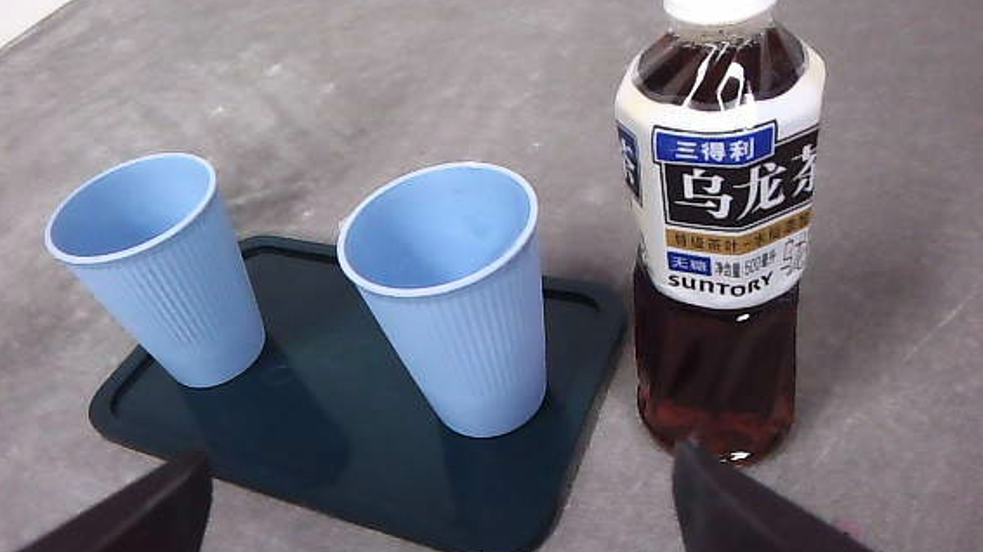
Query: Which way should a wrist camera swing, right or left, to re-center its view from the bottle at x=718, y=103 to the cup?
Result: left
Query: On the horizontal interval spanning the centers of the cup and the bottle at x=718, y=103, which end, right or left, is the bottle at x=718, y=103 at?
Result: right
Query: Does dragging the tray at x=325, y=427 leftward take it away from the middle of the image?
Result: yes
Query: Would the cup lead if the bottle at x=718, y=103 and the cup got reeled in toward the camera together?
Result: no
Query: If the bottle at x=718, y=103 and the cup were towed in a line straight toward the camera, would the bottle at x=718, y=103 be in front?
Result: yes
